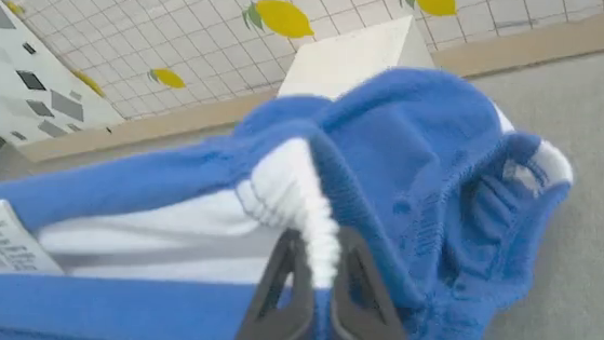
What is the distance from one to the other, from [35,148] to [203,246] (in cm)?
171.8

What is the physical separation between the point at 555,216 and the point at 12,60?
135.4cm

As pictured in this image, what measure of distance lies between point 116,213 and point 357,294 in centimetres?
7.4

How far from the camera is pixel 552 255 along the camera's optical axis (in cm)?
21.8

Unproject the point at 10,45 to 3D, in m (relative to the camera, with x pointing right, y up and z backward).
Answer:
(-0.669, 0.285, -1.234)

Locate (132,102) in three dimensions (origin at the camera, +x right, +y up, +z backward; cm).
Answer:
(-40.0, 16.0, -127.3)

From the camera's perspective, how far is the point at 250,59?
1.041 meters

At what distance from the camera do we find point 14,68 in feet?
4.280

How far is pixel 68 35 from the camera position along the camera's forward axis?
115.2 cm

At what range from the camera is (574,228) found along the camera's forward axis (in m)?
0.222

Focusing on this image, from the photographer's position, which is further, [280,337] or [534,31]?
[534,31]

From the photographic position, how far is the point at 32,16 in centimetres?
113.5

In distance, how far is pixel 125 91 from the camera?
4.096 feet

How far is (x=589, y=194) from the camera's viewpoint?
0.230m

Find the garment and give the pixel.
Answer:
[411, 162]

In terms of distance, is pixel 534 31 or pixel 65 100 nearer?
pixel 534 31

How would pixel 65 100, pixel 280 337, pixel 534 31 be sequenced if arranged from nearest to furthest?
pixel 280 337 → pixel 534 31 → pixel 65 100

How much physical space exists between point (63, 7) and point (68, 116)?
1.291 ft
